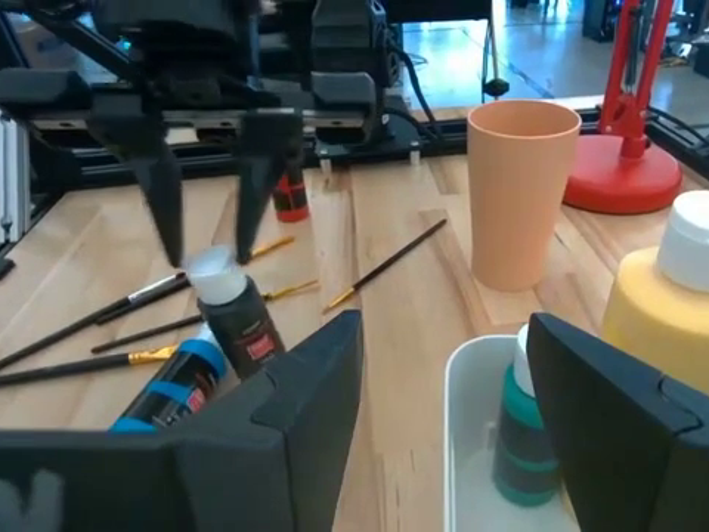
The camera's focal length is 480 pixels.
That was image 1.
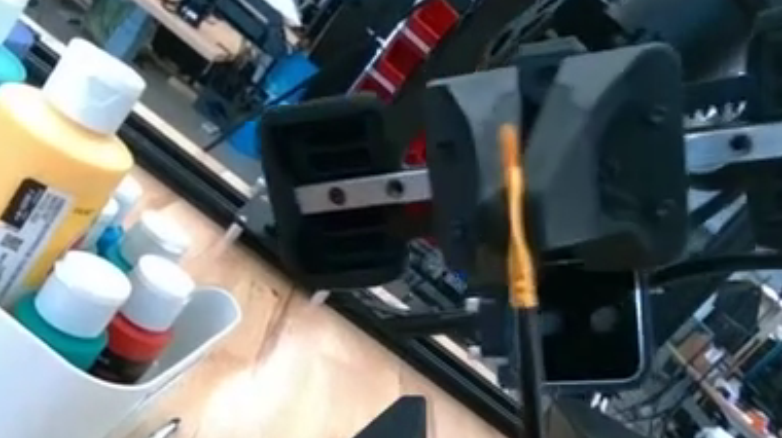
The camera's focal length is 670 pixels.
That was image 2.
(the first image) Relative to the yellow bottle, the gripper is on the left.
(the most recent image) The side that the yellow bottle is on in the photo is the left.
